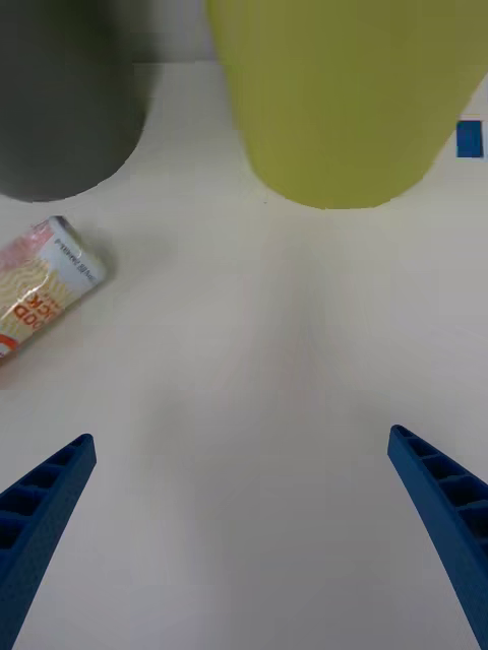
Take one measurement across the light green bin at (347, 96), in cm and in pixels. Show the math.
Actual span ≈ 14.4 cm
Edge pixels: (232, 104), (467, 104)
Span in the image = 467 − 232 = 235 px
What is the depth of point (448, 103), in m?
0.22
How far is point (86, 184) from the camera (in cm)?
32.6
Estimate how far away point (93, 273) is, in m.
0.27
